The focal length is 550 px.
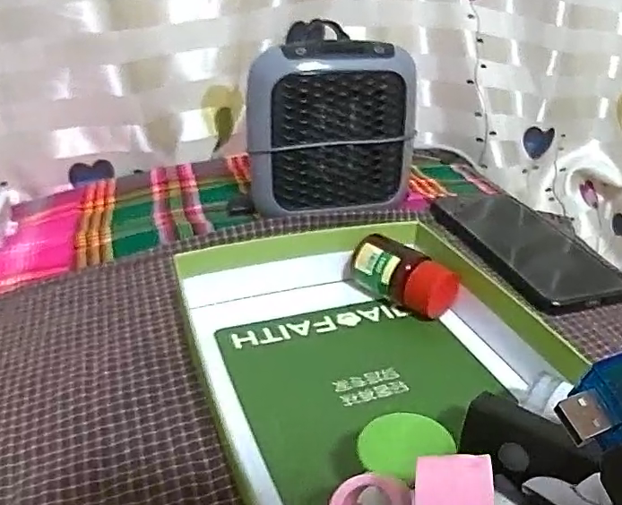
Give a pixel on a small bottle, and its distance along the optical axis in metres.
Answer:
(408,274), 0.281 metres

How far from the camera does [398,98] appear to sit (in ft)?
1.22

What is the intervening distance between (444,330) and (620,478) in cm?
18.0

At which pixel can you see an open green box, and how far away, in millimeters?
[237,407], 227 millimeters

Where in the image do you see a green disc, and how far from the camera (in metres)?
[405, 443], 0.171 metres

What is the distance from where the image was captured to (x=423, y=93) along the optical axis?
56.9cm

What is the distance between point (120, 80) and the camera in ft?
1.56

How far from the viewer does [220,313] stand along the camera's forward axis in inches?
11.40

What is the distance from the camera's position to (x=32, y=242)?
1.354 feet

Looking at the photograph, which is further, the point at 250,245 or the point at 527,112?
the point at 527,112

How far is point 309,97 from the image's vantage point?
35.8 cm

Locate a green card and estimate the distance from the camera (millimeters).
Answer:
[344, 400], 231 millimeters

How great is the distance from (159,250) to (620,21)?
558 mm

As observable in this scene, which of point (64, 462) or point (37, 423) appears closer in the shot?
point (64, 462)

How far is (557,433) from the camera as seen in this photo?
17.6 centimetres

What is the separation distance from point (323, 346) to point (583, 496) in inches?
5.90

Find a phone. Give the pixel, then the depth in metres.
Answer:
(529, 257), 0.340 metres

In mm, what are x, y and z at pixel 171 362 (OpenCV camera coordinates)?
(-70, 50, 265)

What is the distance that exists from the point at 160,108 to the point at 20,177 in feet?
0.49

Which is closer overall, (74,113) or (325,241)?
(325,241)

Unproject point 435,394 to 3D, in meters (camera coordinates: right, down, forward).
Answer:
(0.055, 0.063, 0.234)

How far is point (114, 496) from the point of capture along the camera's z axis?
0.19m

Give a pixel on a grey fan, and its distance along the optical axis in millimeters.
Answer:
(330, 135), 372 millimeters
